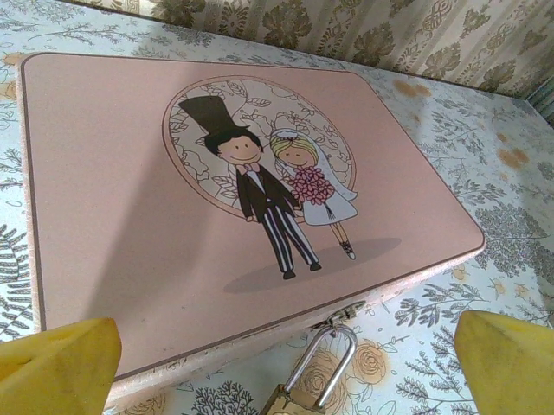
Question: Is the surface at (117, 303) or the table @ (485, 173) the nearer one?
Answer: the surface at (117, 303)

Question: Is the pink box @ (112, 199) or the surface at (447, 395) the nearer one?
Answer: the pink box @ (112, 199)

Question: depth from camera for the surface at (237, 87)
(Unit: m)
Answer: 0.219 metres

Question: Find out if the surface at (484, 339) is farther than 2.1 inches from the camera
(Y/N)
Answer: Y

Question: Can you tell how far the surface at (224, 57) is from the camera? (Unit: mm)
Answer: 386 millimetres

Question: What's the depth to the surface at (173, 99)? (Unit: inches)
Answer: 7.6 inches

